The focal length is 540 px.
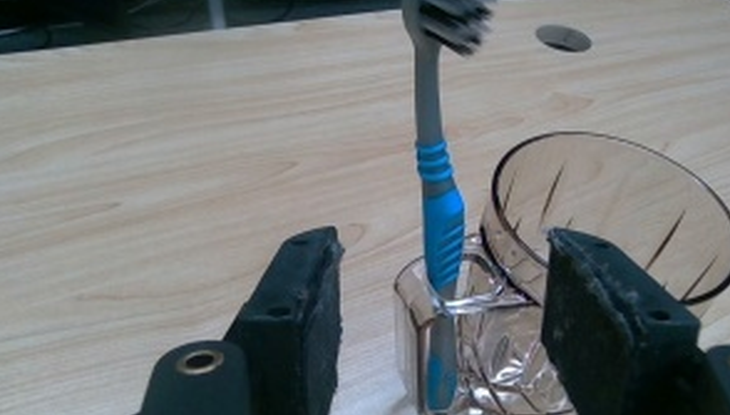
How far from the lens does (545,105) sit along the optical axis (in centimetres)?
39.1

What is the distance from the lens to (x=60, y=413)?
20.9 centimetres

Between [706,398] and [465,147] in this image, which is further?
[465,147]

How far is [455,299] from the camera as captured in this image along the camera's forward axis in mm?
157

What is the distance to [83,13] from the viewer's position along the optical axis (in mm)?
1577

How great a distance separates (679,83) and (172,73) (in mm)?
390

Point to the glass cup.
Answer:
(597, 227)

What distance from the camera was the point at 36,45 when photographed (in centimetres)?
164.7

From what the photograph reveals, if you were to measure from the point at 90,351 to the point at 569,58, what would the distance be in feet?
1.323

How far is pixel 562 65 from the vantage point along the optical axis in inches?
17.15

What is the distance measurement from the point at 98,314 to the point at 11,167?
0.122 m

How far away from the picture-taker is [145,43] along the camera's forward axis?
1.356 feet

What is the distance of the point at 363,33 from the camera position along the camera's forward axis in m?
0.449

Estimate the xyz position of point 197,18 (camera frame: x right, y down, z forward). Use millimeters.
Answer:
(-538, -606, 1807)

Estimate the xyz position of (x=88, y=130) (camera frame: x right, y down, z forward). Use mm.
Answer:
(-166, -46, 336)

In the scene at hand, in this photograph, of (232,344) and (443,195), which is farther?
(443,195)

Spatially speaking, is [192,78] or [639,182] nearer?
[639,182]

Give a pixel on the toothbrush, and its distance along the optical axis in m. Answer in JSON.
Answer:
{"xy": [443, 207], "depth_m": 0.140}

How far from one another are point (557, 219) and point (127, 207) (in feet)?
0.713
